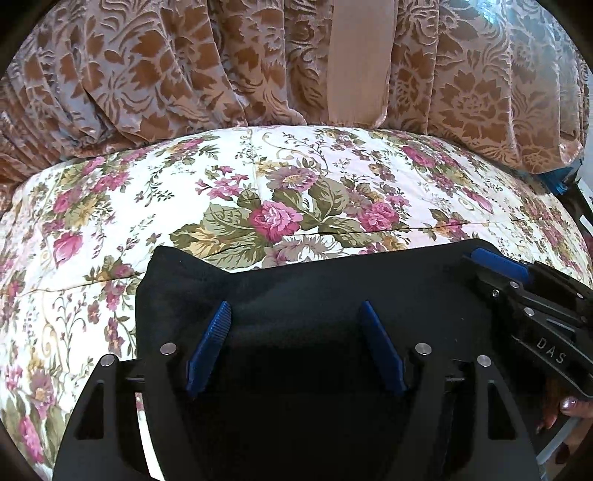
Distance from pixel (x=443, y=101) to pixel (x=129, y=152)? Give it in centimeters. 64.9 cm
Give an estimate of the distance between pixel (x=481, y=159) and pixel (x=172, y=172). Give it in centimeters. 66.6 cm
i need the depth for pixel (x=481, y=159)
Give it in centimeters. 41.1 cm
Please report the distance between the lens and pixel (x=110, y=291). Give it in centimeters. 14.1 cm
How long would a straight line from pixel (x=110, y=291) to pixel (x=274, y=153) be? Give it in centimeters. 25.1 cm
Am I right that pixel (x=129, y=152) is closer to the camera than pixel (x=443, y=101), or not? yep
